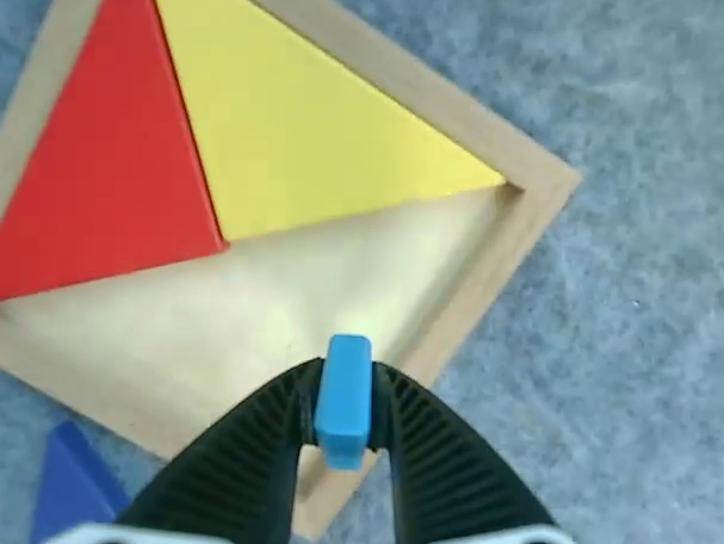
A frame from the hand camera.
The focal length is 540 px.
Question: The square wooden tray at (533,203) or the dark blue triangle at (63,489), farther from camera?
[A] the square wooden tray
[B] the dark blue triangle
Answer: B

Question: From the camera, how far is the spot at (488,510)?
[A] 14.6 centimeters
[B] 8.2 centimeters
[C] 26.0 centimeters
Answer: B

Question: Say which is nearer to the lens: the spot at (385,498) or the red triangle at (106,191).
[A] the red triangle at (106,191)
[B] the spot at (385,498)
Answer: A

Question: If I'm looking through this camera, how far away is the yellow triangle at (302,131)?
[A] 19.4 centimeters
[B] 12.3 centimeters
Answer: B

